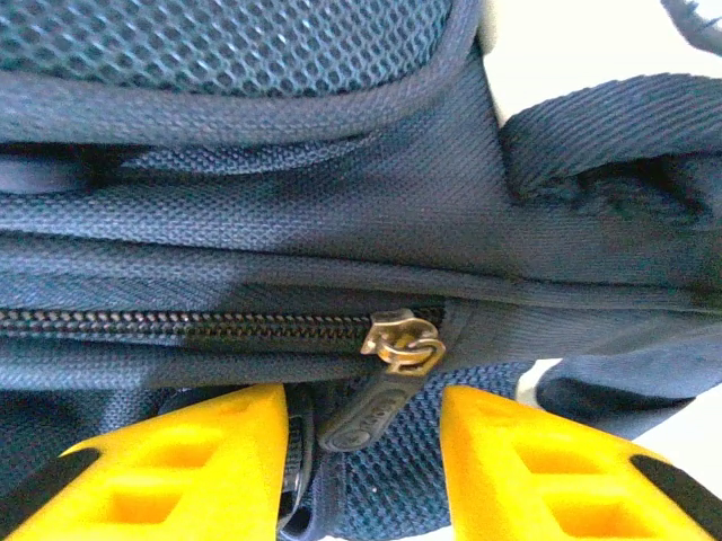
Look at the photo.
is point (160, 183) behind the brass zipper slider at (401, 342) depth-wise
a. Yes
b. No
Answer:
b. No
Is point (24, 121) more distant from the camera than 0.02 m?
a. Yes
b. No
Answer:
a. Yes
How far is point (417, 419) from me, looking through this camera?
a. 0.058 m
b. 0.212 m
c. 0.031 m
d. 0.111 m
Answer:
d. 0.111 m
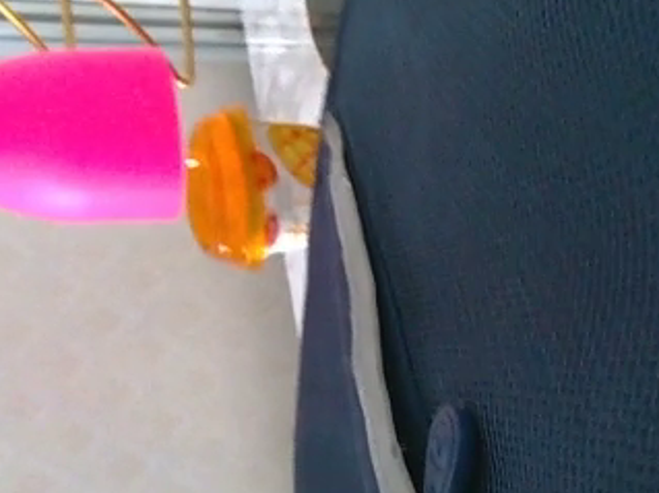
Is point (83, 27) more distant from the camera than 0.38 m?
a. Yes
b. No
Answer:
a. Yes
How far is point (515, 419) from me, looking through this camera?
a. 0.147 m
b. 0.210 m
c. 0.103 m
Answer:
c. 0.103 m
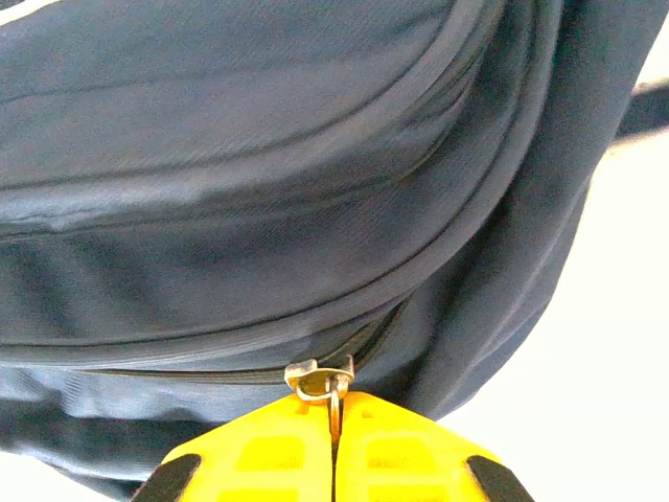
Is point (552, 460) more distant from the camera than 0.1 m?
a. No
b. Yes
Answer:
b. Yes
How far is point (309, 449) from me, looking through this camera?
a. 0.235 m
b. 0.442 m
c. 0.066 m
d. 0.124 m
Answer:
c. 0.066 m
